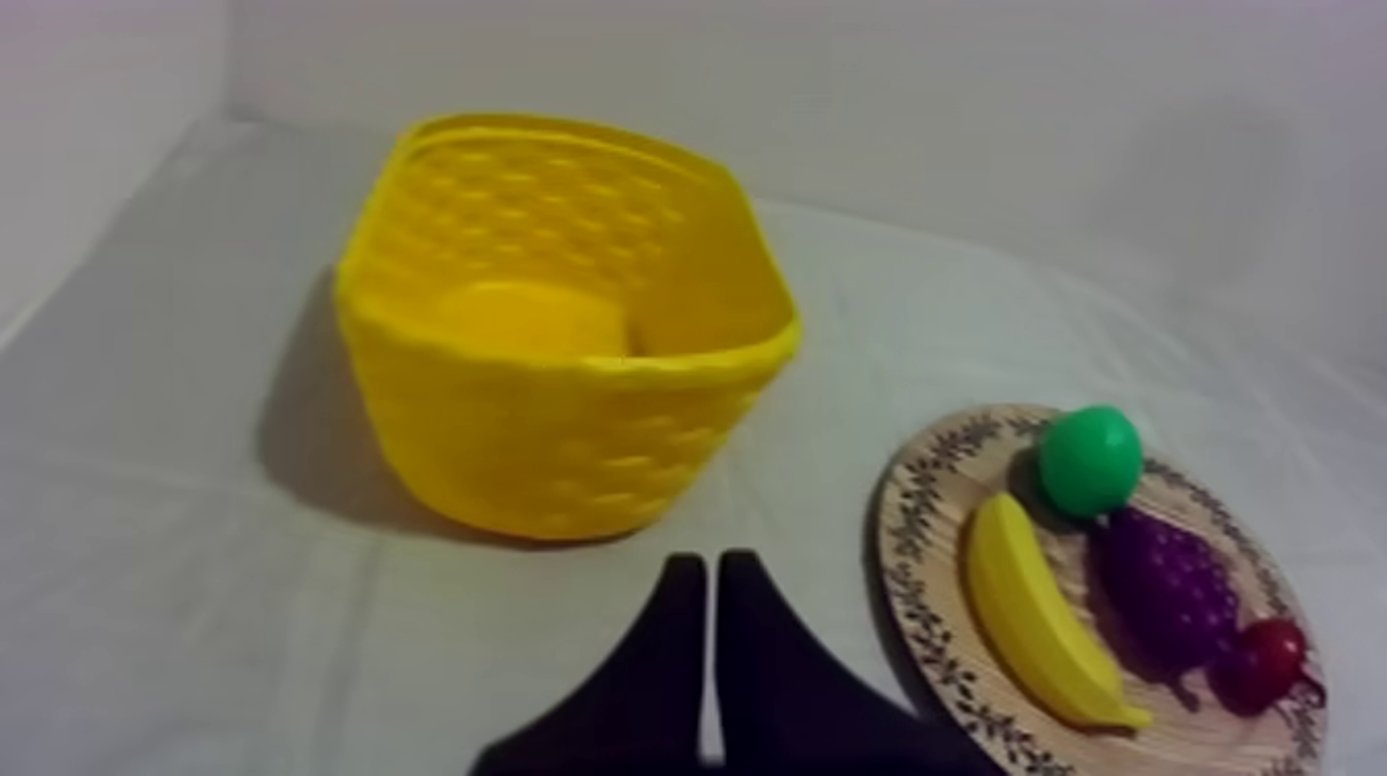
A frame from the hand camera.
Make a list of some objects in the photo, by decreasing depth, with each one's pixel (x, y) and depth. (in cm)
- yellow basket: [550, 327]; 47.6 cm
- round patterned plate: [933, 483]; 43.6 cm
- green toy fruit: [1090, 461]; 41.8 cm
- purple toy grapes: [1167, 585]; 35.5 cm
- yellow toy banana: [1028, 622]; 33.8 cm
- red toy cherry: [1266, 661]; 33.6 cm

